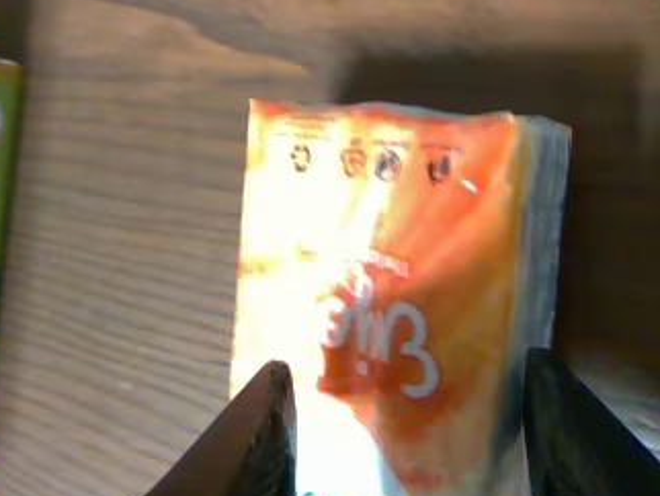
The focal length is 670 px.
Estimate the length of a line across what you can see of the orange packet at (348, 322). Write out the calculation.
True size ≈ 4.8 cm
Endpoints: (235, 314), (548, 337)
Apparent size = √((548 − 235)² + (337 − 314)²) = 314 px
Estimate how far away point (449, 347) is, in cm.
8.6
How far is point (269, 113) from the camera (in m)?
0.10
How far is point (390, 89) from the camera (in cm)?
12.7
